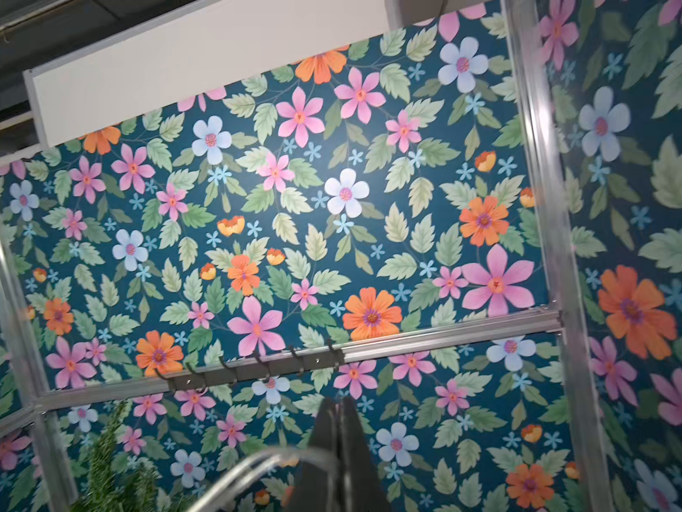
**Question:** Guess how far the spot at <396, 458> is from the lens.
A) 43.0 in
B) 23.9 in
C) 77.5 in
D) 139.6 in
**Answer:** B

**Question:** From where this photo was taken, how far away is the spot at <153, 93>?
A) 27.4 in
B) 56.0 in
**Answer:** A

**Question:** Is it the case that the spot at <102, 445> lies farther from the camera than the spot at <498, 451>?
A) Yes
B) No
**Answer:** B

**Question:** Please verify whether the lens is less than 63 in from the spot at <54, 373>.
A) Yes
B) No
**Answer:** A

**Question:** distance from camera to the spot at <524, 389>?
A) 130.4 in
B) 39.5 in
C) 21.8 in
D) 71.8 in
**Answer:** C

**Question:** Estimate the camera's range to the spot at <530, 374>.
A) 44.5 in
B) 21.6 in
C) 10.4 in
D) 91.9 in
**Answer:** B

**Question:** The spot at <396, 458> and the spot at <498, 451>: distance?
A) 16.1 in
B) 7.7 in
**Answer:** B

